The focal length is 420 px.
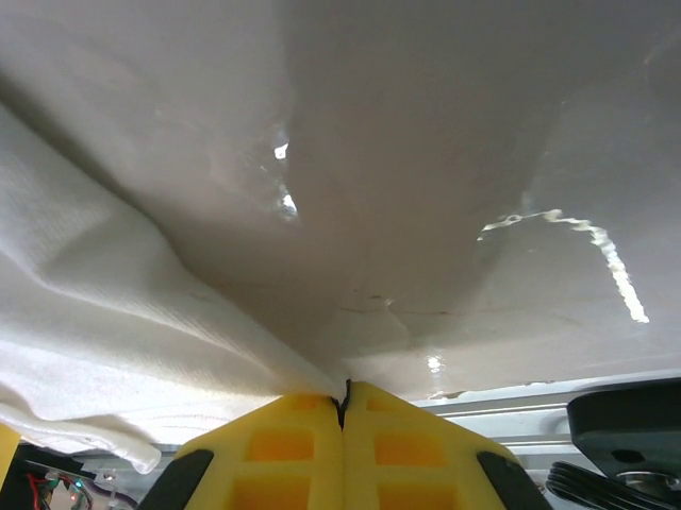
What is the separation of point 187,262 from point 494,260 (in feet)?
0.185

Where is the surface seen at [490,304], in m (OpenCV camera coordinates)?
(0.028, 0.009, 0.077)

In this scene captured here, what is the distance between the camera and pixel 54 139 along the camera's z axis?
0.062 m

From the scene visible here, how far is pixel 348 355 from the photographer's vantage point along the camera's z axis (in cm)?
10.3

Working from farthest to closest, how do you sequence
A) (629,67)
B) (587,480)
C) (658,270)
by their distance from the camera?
(587,480)
(658,270)
(629,67)

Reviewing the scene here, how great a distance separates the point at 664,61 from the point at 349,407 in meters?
0.067

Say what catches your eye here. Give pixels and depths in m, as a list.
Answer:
- white cloth (117, 350): 0.097 m

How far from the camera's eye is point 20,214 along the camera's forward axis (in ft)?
0.211

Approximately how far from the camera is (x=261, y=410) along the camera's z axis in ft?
0.252

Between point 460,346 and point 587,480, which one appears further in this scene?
point 587,480

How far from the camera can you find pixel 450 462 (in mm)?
61

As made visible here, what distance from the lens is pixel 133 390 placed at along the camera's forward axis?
133 millimetres

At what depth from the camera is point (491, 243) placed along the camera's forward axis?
6.4 cm

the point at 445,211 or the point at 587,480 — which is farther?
the point at 587,480

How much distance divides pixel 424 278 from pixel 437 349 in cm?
2.7

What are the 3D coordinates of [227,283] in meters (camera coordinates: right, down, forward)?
(-0.023, 0.006, 0.085)

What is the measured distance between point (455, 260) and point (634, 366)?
52mm

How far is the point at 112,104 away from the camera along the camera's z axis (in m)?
0.055
